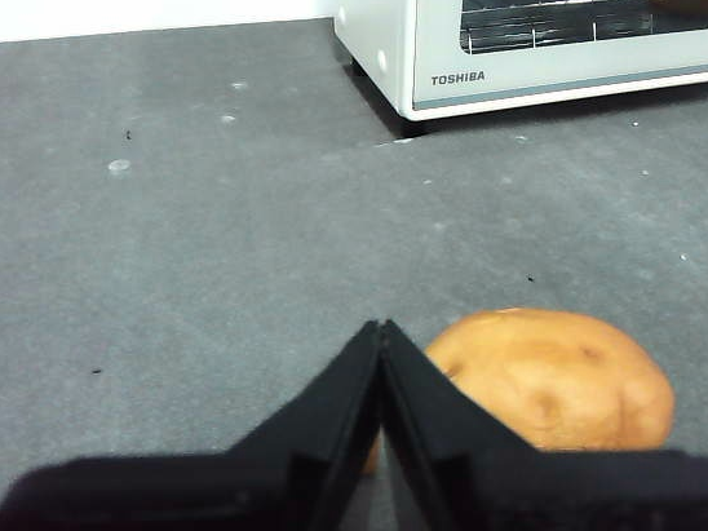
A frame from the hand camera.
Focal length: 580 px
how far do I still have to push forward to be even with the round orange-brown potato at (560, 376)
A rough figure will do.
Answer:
51mm forward.
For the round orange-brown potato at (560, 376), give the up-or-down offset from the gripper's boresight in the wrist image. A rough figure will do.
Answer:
Target offset 39mm down.
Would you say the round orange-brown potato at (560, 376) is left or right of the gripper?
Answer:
I'd say right.
